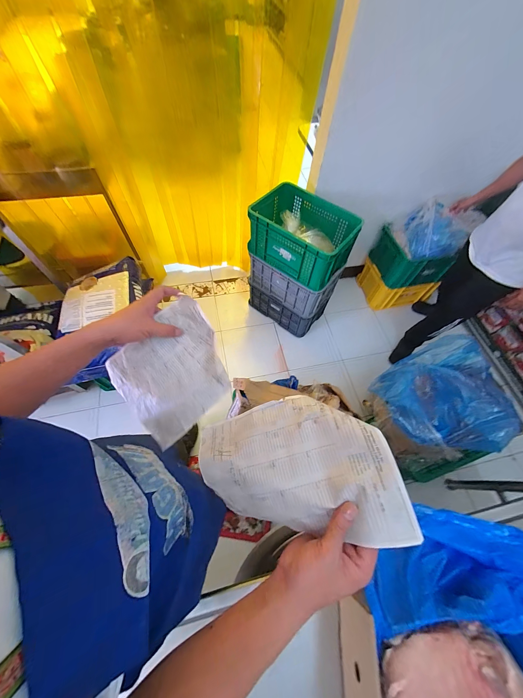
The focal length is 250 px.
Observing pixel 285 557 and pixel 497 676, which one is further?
pixel 497 676

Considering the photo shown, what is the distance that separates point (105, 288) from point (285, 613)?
1.338 metres

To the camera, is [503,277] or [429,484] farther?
[429,484]

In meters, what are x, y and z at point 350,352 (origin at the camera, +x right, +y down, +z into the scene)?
(0.619, 0.028, 1.735)

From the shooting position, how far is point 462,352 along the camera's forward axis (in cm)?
120.0

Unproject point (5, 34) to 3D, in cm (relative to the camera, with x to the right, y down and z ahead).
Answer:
(-77.5, -95.0, 75.3)

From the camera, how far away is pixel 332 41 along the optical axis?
1.014 metres

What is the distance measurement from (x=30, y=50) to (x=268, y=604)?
153.4 cm

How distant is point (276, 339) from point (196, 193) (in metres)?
1.084

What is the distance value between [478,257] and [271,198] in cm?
98.4

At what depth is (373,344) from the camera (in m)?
1.708

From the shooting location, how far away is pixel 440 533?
55.8 centimetres

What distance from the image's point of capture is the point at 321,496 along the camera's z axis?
1.103 feet

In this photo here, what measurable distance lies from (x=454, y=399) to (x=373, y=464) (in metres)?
1.047

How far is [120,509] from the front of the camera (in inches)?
11.29

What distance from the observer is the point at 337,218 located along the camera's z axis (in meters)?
1.275

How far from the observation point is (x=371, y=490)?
0.310m

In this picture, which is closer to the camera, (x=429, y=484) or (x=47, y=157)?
(x=47, y=157)

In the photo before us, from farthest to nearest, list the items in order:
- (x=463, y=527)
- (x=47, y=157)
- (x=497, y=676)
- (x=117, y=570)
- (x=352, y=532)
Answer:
(x=47, y=157), (x=463, y=527), (x=497, y=676), (x=352, y=532), (x=117, y=570)

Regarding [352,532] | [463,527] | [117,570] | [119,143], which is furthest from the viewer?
[119,143]

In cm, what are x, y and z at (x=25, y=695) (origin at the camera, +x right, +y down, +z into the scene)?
(-14.6, 21.4, 15.4)

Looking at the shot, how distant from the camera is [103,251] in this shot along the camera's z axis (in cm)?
153.4

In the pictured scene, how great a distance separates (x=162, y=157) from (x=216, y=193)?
13.79 inches
